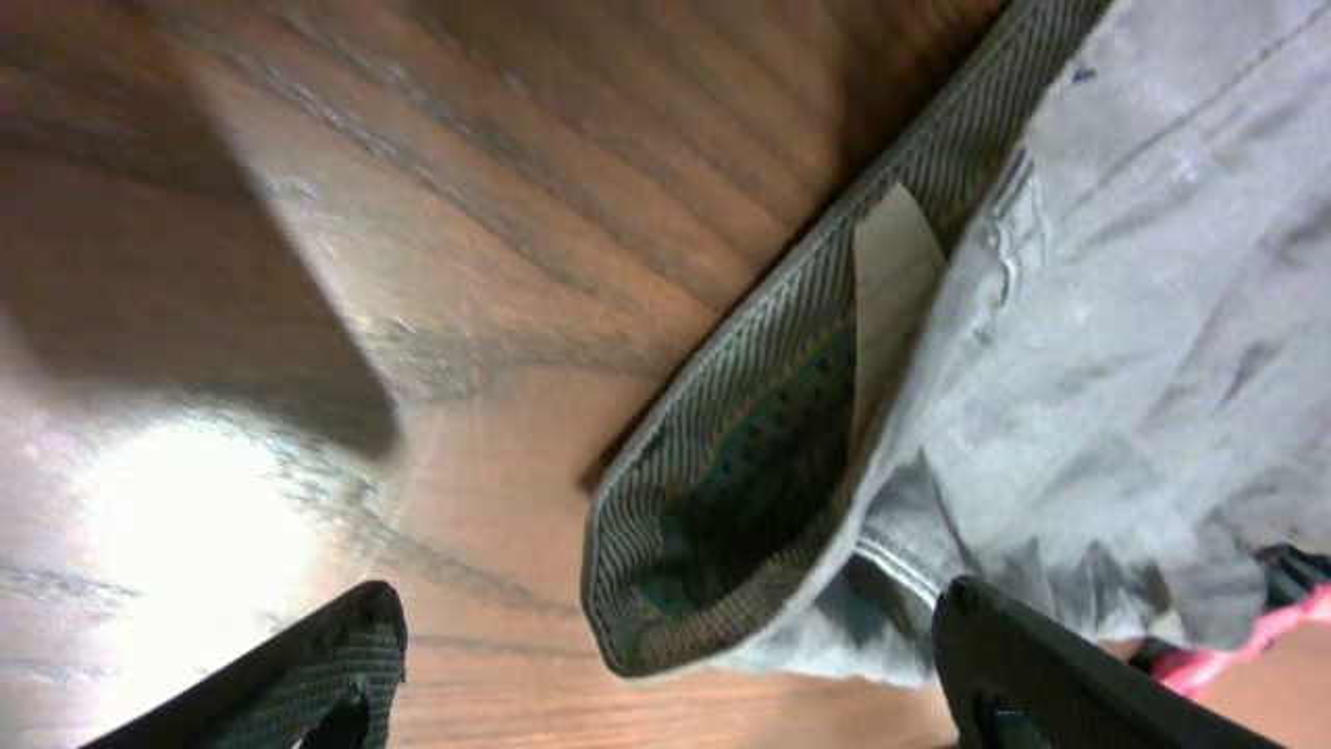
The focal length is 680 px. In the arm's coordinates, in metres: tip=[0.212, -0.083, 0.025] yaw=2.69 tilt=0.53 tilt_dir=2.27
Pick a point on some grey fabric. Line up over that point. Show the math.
Grey fabric: at (1180, 111)
Going straight down, the gripper lands at: (562, 439)
Offset right in the image: about 0.146 m
Offset up in the image: about 0.042 m
Image right, in the arm's axes = (cos(yaw), sin(yaw)) = (cos(2.69), sin(2.69)) = (-0.900, 0.436)
Image up, in the arm's axes = (-sin(yaw), cos(yaw)) = (-0.436, -0.900)
Move = offset right * image right + offset up * image up = 0.146 * (-0.900, 0.436) + 0.042 * (-0.436, -0.900) = (-0.150, 0.026) m
New position = tip + move = (0.212, -0.083) + (-0.150, 0.026) = (0.062, -0.057) m
Length of the move = sqrt((-0.150)^2 + 0.026^2) = 0.152 m
Lined up to begin with (within 0.02 m)? 0.152 >= 0.02, so no
